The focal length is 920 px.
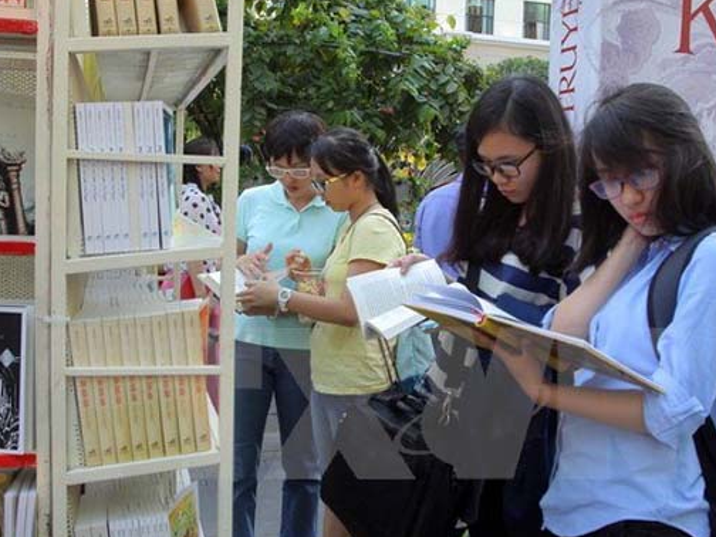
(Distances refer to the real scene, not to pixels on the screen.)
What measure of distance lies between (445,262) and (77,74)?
902 mm

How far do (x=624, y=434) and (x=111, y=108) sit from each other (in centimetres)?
111

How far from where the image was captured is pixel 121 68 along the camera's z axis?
1965 millimetres

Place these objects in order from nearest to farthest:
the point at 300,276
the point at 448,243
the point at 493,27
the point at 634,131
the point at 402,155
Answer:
the point at 634,131 → the point at 448,243 → the point at 300,276 → the point at 402,155 → the point at 493,27

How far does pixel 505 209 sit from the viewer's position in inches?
81.5

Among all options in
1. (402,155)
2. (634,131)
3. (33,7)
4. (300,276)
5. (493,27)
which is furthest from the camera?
(493,27)

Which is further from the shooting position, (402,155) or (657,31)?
(402,155)

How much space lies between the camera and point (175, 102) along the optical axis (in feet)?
8.10

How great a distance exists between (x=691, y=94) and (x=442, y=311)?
66.0 inches

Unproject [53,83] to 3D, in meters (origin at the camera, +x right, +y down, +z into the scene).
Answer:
(-0.57, -0.35, 1.73)

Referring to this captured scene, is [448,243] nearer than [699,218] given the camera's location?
No

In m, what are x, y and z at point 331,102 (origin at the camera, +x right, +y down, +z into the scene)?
(-0.16, -1.02, 5.66)

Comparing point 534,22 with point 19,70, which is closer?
point 19,70

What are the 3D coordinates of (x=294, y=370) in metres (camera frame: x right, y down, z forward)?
(-0.21, 0.33, 3.00)

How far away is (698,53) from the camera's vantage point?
2.79m

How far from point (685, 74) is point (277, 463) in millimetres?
2920

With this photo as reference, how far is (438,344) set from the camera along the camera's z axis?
2100 mm

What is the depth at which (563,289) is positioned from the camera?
77.0 inches

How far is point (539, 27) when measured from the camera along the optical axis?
1305 inches

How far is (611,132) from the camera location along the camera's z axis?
1.52 metres

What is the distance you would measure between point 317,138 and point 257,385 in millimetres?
822

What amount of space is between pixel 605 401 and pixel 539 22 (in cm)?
3346

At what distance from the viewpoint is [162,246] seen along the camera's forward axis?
5.95 ft
